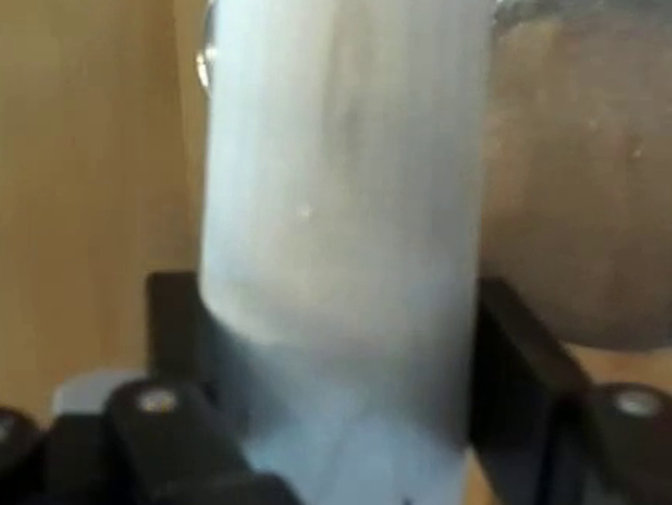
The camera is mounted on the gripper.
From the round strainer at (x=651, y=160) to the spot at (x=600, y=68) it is 19 mm.
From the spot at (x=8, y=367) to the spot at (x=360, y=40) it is 102 mm.
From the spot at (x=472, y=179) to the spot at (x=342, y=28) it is 29 mm.
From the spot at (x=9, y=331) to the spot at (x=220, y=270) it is 68 mm.
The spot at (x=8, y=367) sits 208 mm from the camera.
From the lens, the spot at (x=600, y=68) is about 220 mm away.
